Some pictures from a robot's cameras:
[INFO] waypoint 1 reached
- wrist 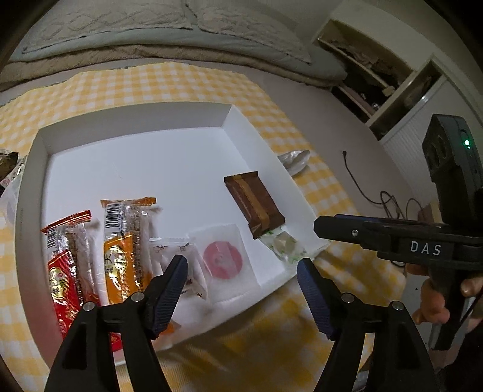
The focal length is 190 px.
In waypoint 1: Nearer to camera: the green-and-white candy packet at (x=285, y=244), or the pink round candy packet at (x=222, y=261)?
pink round candy packet
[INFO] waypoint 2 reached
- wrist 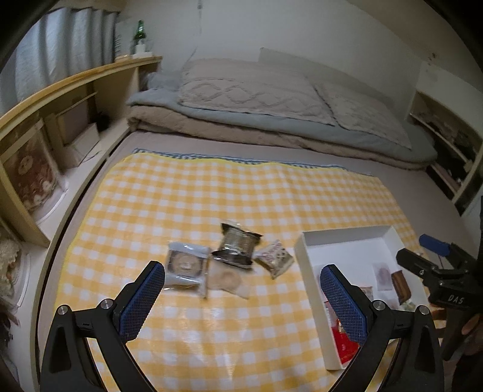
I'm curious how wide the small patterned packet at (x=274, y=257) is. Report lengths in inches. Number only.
2.2
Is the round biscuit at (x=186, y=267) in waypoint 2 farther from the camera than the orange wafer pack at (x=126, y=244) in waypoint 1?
Yes.
